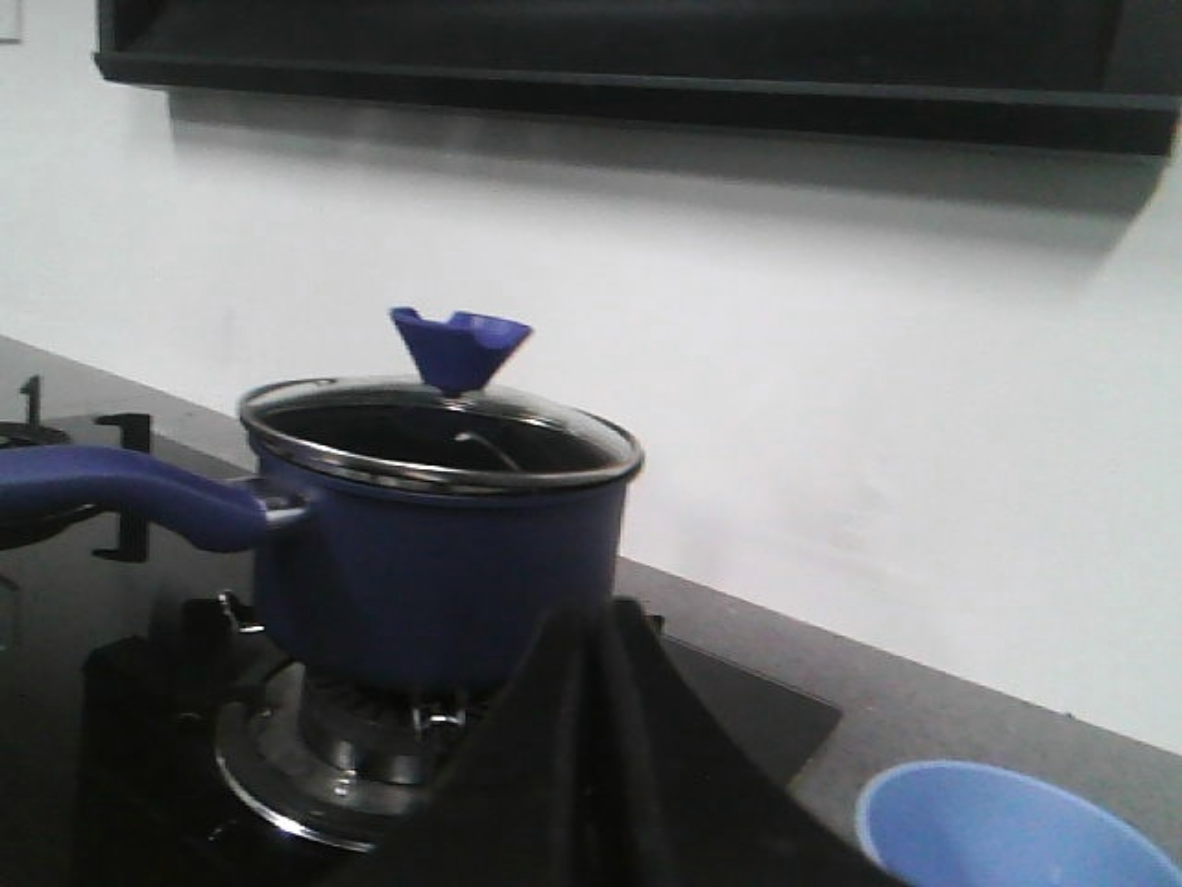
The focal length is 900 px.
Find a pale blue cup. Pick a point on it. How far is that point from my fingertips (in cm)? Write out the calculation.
Where the fingertips would meet: at (603, 669), depth ≈ 11.7 cm
Pale blue cup: at (942, 823), depth ≈ 27.8 cm
Ahead = object depth - fingertip depth = 27.8 - 11.7 = 16.1 cm
Right of the fingertips ≈ 10.4 cm
Down from the fingertips ≈ 9.0 cm
Distance = sqrt(ahead^2 + right^2 + down^2) = sqrt(16.1^2 + 10.4^2 + 9.0^2) = 21.2 cm
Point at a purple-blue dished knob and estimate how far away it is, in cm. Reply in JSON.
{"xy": [457, 352], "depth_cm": 37.6}
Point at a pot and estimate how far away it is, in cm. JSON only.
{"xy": [416, 516], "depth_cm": 31.9}
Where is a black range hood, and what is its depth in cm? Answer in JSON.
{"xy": [1081, 74], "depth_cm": 45.2}
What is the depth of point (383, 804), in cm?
35.3
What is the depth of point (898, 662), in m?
0.558
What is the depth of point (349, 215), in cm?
78.9
